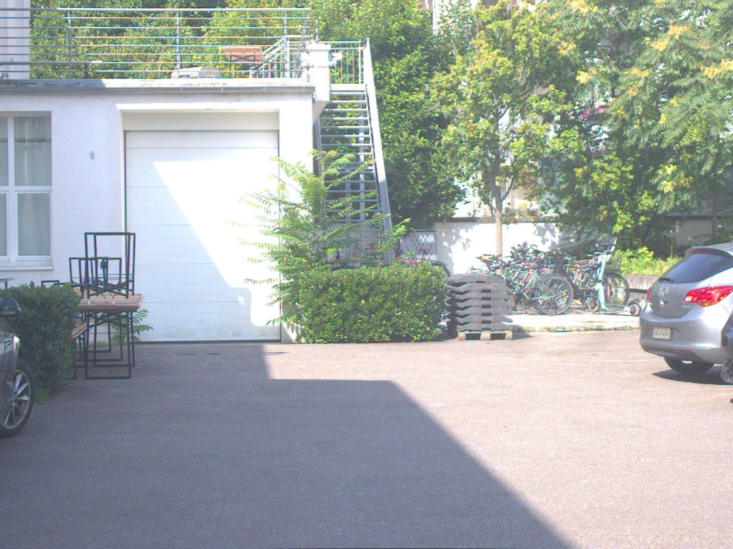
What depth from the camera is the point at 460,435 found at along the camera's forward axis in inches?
487

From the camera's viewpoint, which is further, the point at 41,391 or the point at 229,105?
the point at 229,105

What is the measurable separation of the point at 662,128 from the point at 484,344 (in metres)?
9.73

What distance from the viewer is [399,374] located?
706 inches

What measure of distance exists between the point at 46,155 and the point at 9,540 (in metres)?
17.3

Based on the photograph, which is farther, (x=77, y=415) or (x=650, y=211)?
(x=650, y=211)

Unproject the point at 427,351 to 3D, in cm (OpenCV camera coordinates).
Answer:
(83, 105, 2156)

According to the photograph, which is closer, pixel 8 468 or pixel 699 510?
pixel 699 510

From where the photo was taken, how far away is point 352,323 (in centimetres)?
2247

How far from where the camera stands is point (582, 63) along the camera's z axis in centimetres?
3129

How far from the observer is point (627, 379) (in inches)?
677

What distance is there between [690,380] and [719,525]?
28.2 feet

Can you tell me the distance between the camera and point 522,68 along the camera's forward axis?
3055 cm

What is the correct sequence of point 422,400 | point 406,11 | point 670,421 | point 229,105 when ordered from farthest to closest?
point 406,11 > point 229,105 > point 422,400 > point 670,421

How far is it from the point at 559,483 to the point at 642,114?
21.7m

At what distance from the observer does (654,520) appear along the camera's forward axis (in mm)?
8741

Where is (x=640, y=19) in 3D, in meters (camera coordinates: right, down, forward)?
(6.06, -5.61, 34.64)

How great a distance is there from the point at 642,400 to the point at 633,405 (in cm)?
47

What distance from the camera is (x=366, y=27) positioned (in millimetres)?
35119

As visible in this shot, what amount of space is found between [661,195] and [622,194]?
3.30 ft

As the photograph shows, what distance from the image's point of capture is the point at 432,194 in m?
35.1

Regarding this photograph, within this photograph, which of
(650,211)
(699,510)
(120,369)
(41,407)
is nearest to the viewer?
(699,510)

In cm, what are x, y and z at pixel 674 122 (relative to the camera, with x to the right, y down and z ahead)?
(601, -295, 3052)
